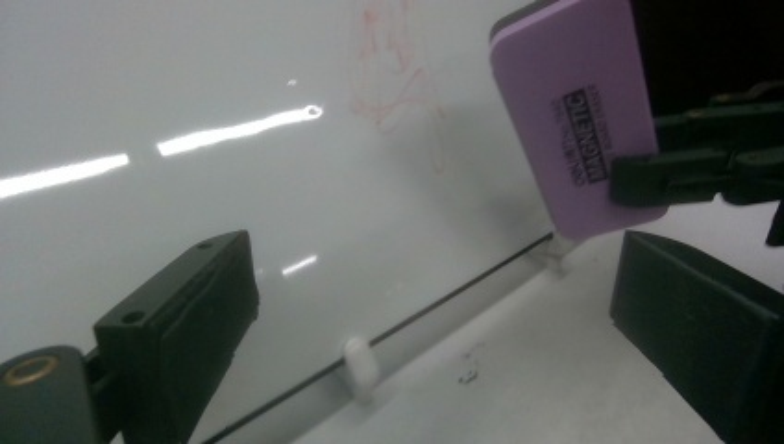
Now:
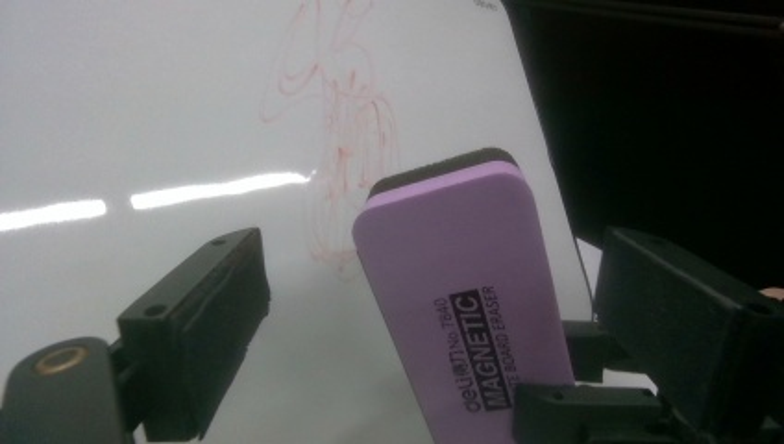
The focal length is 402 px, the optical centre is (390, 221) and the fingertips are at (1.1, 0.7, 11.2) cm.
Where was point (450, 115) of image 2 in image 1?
out of view
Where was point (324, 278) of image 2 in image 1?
[365, 129]
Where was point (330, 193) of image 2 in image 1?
[361, 54]
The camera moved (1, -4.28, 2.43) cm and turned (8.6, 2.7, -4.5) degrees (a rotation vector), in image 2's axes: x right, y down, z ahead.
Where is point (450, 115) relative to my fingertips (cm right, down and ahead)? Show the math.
In image 1: out of view, so can't triangulate
Estimated depth ≈ 26.4 cm
Right of the camera = (x − centre x) × depth ÷ focal length = (450 − 390) × 26.4 ÷ 402 = 3.9 cm
Down from the camera = (y − centre y) × depth ÷ focal length = (115 − 221) × 26.4 ÷ 402 = -7.0 cm
Offset = (right, down, depth) − fingertips = (3.9, -7.0, 26.4) − (1.1, 0.7, 11.2) = (2.8, -7.7, 15.2) cm
Between the fingers? no
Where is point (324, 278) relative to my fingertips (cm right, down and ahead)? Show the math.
In image 1: (365, 129)
Lens distortion: small
Without the rotation = (365, 129) rotated by (-8.6, -2.7, 4.5) degrees = (352, 188)
Disparity in y = 188 − 278 = -90 px
Pixels from centre = 188 − 221 = -33 px
Depth = (focal length × move down − pixels from centre × move ahead) ÷ disparity = (402 × (-4.28) − (-33) × 2.43) ÷ (-90) = (-1720.56 − (-80.19)) ÷ (-90) = -1640.37 ÷ (-90) = 18.2 cm
Right of the camera = (x − centre x) × depth ÷ focal length = (324 − 390) × 18.2 ÷ 402 = -3.0 cm
Down from the camera = (y − centre y) × depth ÷ focal length = (278 − 221) × 18.2 ÷ 402 = 2.6 cm
Offset = (right, down, depth) − fingertips = (-3.0, 2.6, 18.2) − (1.1, 0.7, 11.2) = (-4.1, 1.9, 7.0) cm
Between the fingers? no
